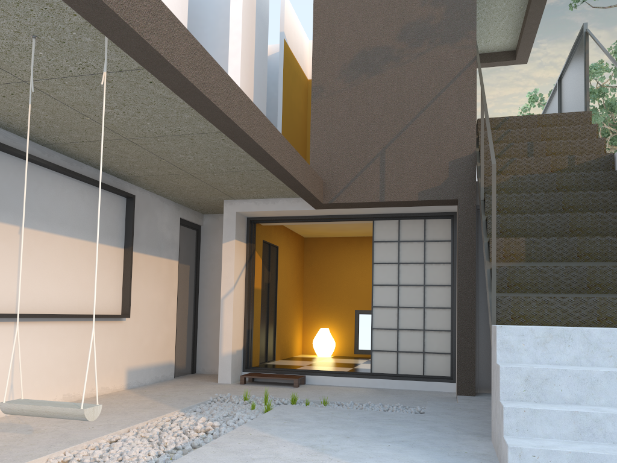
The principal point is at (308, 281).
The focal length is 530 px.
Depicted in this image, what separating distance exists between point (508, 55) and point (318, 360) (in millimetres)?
5886

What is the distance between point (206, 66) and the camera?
9.81ft

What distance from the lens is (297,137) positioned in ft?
29.3

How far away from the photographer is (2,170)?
4.02 meters

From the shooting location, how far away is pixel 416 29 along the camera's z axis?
5.65 metres

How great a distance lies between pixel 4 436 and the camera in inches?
135

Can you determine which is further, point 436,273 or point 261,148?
point 436,273

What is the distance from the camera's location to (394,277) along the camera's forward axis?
6313mm

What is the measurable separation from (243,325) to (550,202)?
3.81 m

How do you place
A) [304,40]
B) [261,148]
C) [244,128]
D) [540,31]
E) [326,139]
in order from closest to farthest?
[244,128]
[261,148]
[326,139]
[304,40]
[540,31]

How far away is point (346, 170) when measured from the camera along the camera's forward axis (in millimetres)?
5744

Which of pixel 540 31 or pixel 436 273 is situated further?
pixel 540 31

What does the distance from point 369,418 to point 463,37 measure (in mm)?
4038

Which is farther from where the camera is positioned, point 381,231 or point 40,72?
point 381,231

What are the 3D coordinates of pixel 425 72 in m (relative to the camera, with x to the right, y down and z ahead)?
(1.23, -2.20, 5.60)

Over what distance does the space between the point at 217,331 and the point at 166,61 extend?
4.97m

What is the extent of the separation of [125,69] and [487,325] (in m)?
4.31

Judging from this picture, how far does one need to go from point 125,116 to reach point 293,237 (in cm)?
517

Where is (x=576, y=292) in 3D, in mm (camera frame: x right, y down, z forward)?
(1775, 72, 3525)

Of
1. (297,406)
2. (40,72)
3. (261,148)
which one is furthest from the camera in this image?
(297,406)

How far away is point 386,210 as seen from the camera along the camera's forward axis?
606 centimetres

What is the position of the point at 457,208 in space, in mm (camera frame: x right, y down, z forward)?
(1584, -774, 5649)

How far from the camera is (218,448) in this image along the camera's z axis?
9.90 feet
